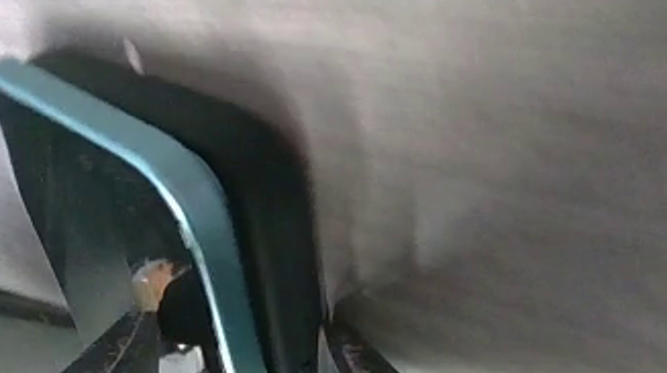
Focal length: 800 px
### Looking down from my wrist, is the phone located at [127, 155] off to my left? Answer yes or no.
yes

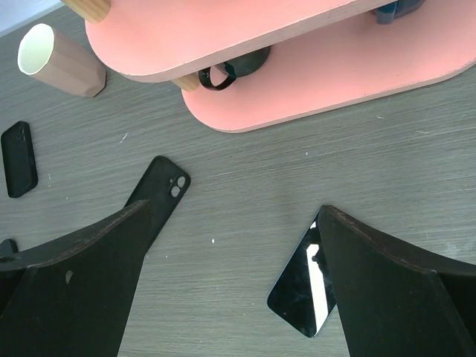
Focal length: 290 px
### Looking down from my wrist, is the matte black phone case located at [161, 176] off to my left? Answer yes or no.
yes

